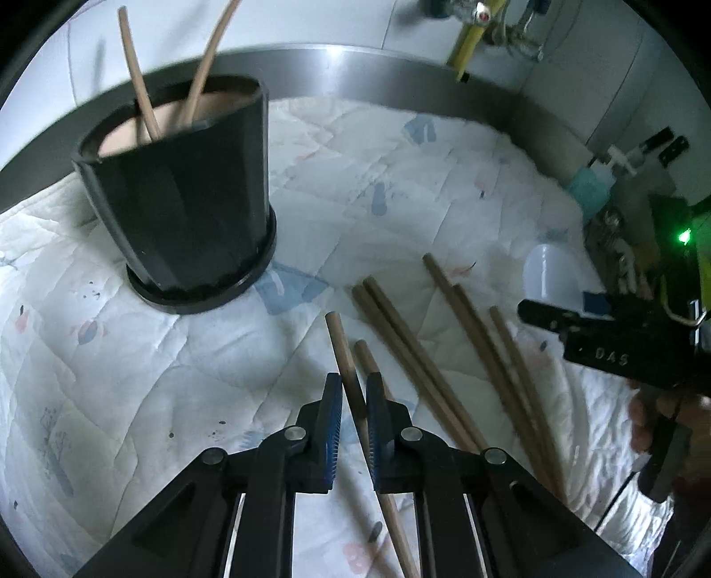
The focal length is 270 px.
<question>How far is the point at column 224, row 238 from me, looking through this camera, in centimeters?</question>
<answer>12.2 cm</answer>
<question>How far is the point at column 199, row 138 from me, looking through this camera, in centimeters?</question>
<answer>7.1 cm</answer>
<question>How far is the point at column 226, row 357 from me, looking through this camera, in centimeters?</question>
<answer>13.8 cm</answer>
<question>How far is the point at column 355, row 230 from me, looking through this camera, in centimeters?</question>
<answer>20.0 cm</answer>
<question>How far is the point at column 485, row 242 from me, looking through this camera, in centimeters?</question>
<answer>22.6 cm</answer>
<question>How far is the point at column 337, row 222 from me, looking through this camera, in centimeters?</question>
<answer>20.1 cm</answer>
